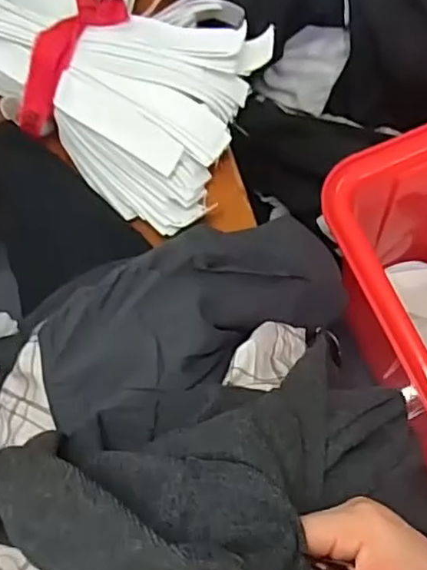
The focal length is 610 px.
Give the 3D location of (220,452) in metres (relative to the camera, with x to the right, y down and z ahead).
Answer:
(0.004, 0.088, 0.313)

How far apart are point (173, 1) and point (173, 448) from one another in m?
0.578

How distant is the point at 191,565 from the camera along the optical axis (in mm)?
241

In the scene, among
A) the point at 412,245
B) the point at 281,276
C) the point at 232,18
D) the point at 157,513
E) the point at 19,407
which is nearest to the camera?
the point at 157,513

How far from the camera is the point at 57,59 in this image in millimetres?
632

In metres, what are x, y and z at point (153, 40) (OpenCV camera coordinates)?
(-0.056, -0.236, 0.630)

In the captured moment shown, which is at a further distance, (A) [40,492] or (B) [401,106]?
(B) [401,106]

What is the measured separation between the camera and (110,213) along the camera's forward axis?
2.033 feet

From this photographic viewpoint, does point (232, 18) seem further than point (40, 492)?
Yes

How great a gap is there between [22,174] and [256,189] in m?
0.444

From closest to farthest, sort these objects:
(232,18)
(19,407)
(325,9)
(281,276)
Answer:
(19,407) < (281,276) < (232,18) < (325,9)

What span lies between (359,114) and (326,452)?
63.0 cm

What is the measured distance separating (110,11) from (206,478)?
0.519 metres

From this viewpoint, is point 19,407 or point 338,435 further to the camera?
point 19,407

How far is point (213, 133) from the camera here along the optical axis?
2.063 ft

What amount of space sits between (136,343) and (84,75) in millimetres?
332

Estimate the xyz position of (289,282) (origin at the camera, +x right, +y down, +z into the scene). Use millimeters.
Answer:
(68, -1, 541)

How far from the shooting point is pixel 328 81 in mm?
893

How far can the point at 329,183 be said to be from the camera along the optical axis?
71.4cm

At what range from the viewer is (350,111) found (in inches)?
34.99

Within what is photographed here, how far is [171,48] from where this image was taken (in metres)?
0.630

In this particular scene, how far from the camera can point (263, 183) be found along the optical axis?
965 millimetres

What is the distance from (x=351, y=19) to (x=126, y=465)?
71.3 centimetres
